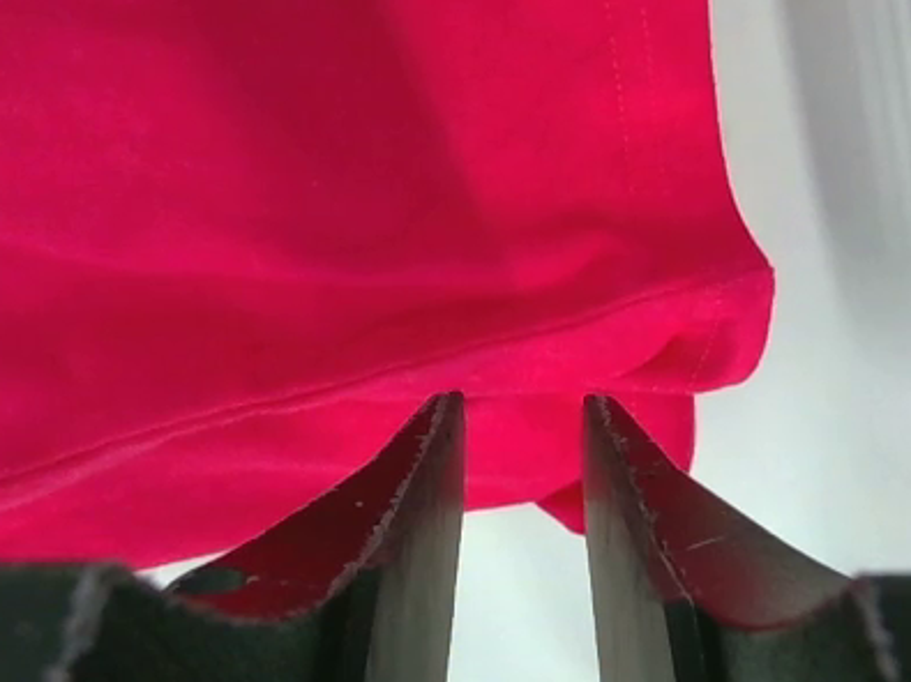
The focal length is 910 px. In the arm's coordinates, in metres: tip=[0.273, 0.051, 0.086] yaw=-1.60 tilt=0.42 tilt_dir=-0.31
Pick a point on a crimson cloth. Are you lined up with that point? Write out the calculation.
Crimson cloth: at (250, 97)
Spot straight below the gripper: (496, 280)
Gap right in the image ~ -0.046 m
Gap up in the image ~ 0.040 m
Image right, in the arm's axes = (cos(yaw), sin(yaw)) = (cos(-1.60), sin(-1.60)) = (-0.029, -1.000)
Image up, in the arm's axes = (-sin(yaw), cos(yaw)) = (1.000, -0.029)
Move = gap right * image right + gap up * image up = -0.046 * (-0.029, -1.000) + 0.040 * (1.000, -0.029) = (0.041, 0.045) m
Target = tip + move = (0.273, 0.051) + (0.041, 0.045) = (0.314, 0.096) m
Distance to move = sqrt(0.041**2 + 0.045**2) = 0.061 m
Lined up (within 0.02 m)? 0.061 >= 0.02, so no
